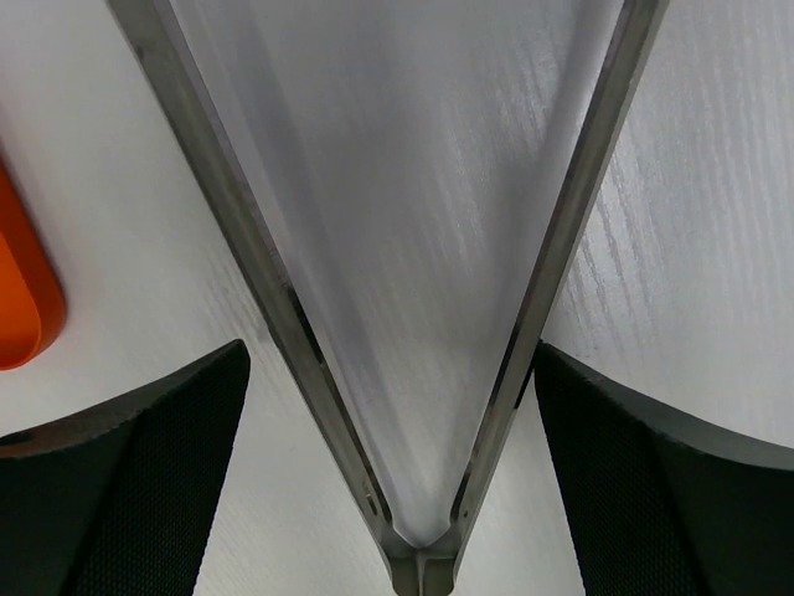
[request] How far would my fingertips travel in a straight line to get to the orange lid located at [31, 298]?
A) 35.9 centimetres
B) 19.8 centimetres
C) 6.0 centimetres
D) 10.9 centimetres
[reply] D
